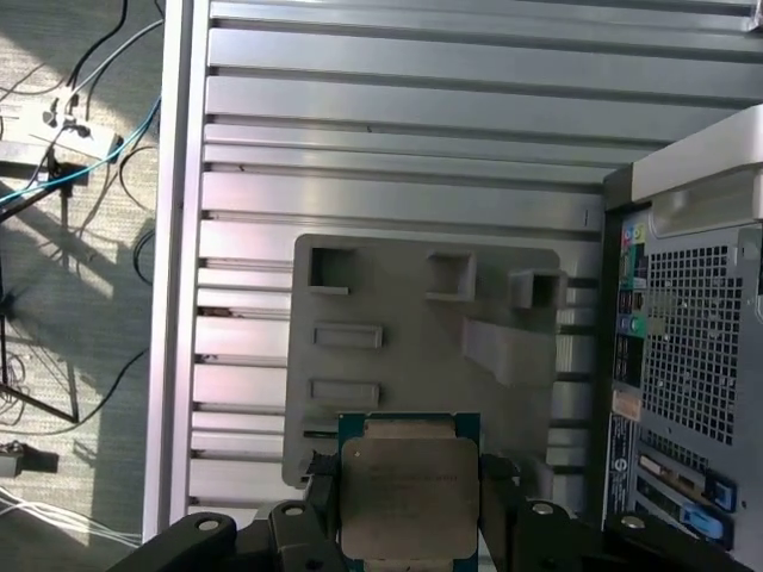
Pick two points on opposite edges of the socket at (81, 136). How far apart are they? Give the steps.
Physical size ≈ 24.7 cm
Endpoints: (24, 117), (114, 147)
Size in the image = sqrt((114 - 24)^2 + (147 - 117)^2) = 95 px
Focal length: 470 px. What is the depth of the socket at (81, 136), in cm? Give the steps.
Distance from the camera = focal length * physical size / size in the image = 470 * 24.7 / 95 = 122.2 cm
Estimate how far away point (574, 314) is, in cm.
39.5
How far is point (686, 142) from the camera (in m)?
0.279
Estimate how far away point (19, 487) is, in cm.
122.0
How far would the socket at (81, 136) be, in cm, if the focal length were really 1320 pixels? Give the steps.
Distance from the camera = focal length * physical size / size in the image = 1320 * 24.7 / 95 = 343.2 cm
